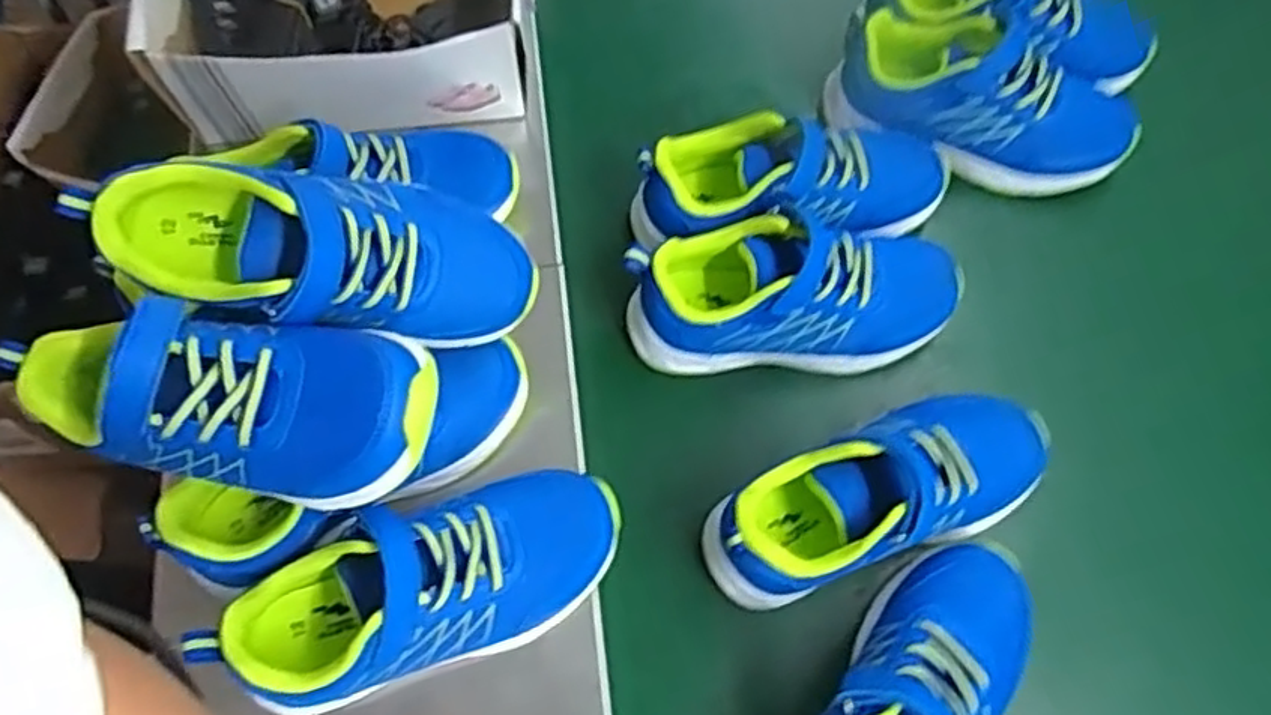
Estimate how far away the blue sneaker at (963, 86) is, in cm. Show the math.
Opposite edges: (846, 32), (1131, 153)
True size across the line of sight ≈ 20.8 cm
Apparent size = √((1131 - 846)² + (153 - 32)²) = 310 px
Focal length ≈ 880 px
Depth = focal length × true size / apparent size = 880 × 20.8 / 310 = 59.0 cm
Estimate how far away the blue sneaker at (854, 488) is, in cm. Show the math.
Opposite edges: (702, 558), (1045, 431)
True size across the line of sight ≈ 20.3 cm
Apparent size = √((1045 - 702)² + (558 - 431)²) = 366 px
Depth = focal length × true size / apparent size = 880 × 20.3 / 366 = 48.8 cm
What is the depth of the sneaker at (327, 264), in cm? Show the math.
Opposite edges: (60, 202), (537, 274)
True size across the line of sight ≈ 23.6 cm
Apparent size = √((537 - 60)² + (274 - 202)²) = 482 px
Depth = focal length × true size / apparent size = 880 × 23.6 / 482 = 43.1 cm
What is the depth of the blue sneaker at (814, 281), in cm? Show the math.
Opposite edges: (633, 292), (961, 292)
True size across the line of sight ≈ 20.0 cm
Apparent size = 961 - 633 = 328 px
Depth = focal length × true size / apparent size = 880 × 20.0 / 328 = 53.7 cm
